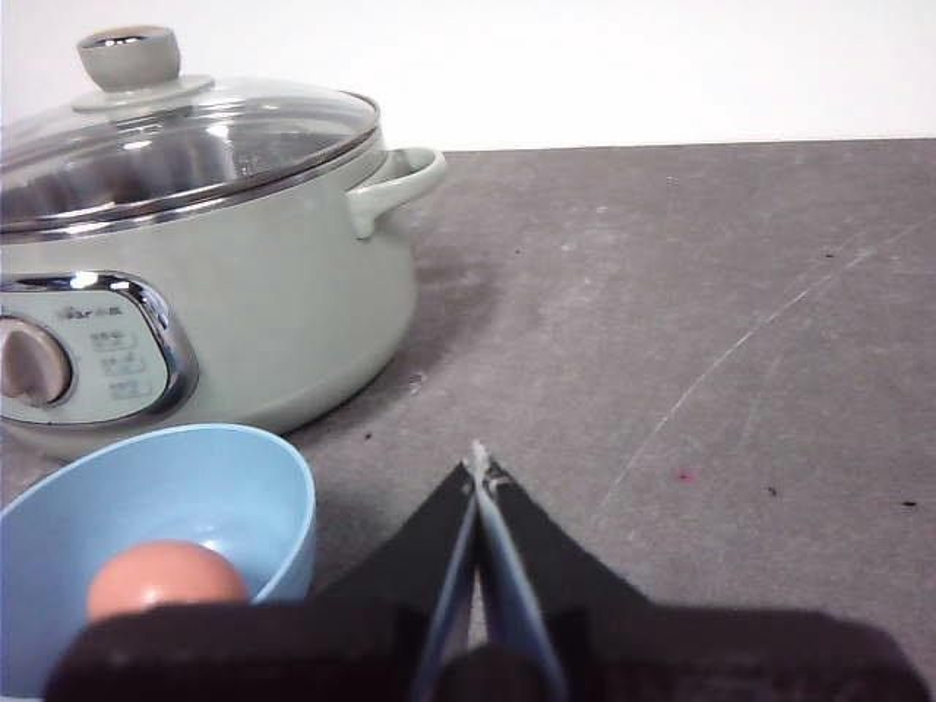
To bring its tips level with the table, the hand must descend 12.8 centimetres.
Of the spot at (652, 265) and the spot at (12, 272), the spot at (652, 265) is lower.
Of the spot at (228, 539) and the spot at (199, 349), the spot at (228, 539) is lower.
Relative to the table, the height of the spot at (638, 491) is 0.0 centimetres.
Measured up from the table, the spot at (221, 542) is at 1.6 centimetres.
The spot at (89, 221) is 14.0 centimetres above the table.
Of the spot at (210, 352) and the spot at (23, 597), the spot at (210, 352) is higher.
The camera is 22.1 centimetres above the table.
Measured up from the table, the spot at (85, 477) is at 5.4 centimetres.
